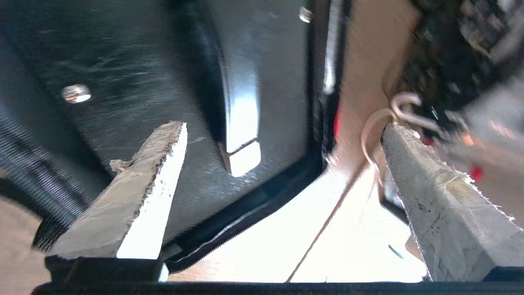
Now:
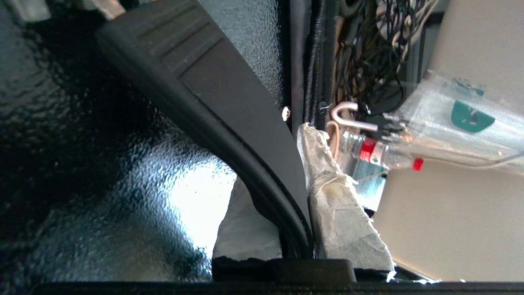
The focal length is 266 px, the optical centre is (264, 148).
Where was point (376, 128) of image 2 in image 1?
[436, 126]
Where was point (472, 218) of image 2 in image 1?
out of view
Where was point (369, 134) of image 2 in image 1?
[428, 133]
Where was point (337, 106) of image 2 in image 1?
[397, 97]
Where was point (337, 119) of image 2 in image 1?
[397, 112]
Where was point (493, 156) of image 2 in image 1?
out of view
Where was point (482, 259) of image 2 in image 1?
out of view
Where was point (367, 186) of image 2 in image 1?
hidden
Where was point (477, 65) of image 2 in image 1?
out of view
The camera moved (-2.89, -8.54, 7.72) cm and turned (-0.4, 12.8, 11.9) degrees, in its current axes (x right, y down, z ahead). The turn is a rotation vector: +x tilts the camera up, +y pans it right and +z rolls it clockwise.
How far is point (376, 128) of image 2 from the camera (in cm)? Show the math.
Match in image 1: (436, 126)
Lens distortion: small
With the camera's turn undone = (436, 126) rotated by (0.4, -12.8, -11.9) degrees = (355, 101)
Disparity in y = 101 − 128 = -27 px
Pixels from centre = 101 − 148 = -47 px
Depth = (focal length × move down − pixels from centre × move ahead) ÷ disparity = (266 × (-8.54) − (-47) × 7.72) ÷ (-27) = (-2271.64 − (-362.84)) ÷ (-27) = -1908.8 ÷ (-27) = 70.7 cm
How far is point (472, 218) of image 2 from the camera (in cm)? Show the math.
Match in image 1: out of view, so can't triangulate
Estimated depth ≈ 70.6 cm
